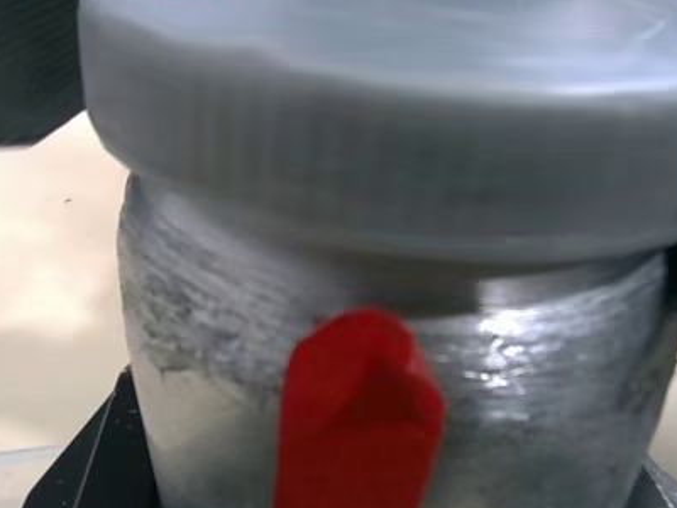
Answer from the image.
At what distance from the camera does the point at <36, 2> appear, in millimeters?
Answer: about 62 mm
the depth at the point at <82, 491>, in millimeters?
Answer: about 61 mm
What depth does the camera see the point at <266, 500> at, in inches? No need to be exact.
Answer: about 2 in
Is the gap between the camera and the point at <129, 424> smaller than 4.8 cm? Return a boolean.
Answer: false
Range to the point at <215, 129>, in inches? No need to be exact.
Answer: about 2 in
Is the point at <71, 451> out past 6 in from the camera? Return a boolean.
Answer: false
